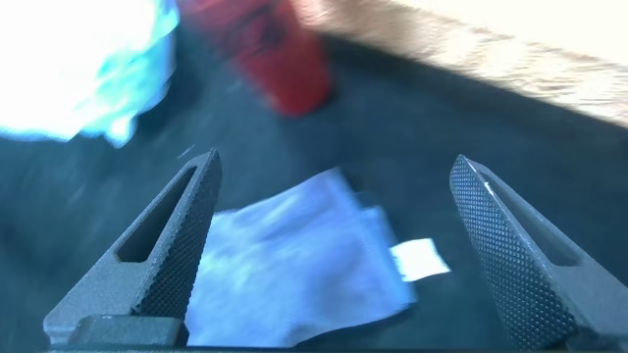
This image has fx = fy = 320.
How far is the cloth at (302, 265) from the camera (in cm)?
22.4
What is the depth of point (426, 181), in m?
0.227
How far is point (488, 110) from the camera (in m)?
0.224
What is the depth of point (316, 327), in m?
0.203
